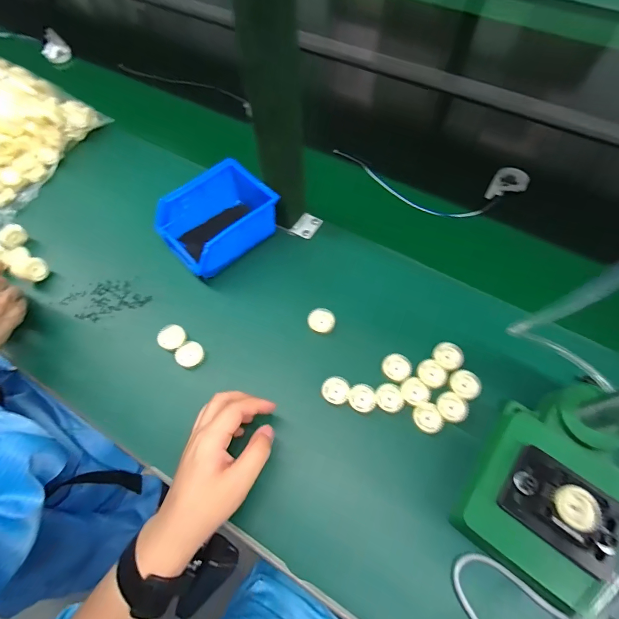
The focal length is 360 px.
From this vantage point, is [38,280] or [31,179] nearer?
[38,280]

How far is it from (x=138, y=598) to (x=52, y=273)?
42.4 centimetres

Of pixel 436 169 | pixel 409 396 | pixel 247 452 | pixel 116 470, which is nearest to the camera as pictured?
pixel 247 452

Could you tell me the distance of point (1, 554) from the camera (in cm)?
34.7

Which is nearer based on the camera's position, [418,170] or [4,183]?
[4,183]

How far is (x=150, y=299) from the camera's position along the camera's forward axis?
494 millimetres

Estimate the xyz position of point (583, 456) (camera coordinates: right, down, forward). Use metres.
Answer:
(0.262, 0.140, 0.349)

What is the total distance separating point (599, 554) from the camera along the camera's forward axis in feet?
1.004

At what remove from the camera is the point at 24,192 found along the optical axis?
57.7 cm

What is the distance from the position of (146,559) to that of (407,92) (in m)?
1.214

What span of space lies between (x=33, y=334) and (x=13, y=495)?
21.0 cm

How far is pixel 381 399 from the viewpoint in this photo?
413 mm

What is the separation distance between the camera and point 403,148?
1.167m

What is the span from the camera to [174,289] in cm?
49.9

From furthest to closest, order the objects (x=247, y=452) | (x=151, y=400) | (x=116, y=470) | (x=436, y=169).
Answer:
1. (x=436, y=169)
2. (x=116, y=470)
3. (x=151, y=400)
4. (x=247, y=452)

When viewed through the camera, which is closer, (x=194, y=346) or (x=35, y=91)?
(x=194, y=346)

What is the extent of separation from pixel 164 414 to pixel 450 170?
3.708ft

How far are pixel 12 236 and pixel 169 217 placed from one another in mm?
237

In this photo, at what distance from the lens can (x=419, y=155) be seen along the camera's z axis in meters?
1.185

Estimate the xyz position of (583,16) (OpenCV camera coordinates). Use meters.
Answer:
(0.715, -0.766, 0.951)

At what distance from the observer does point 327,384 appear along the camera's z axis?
422 millimetres

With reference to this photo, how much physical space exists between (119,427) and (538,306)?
70.9 centimetres

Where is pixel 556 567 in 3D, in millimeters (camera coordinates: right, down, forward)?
(209, 218, 309)
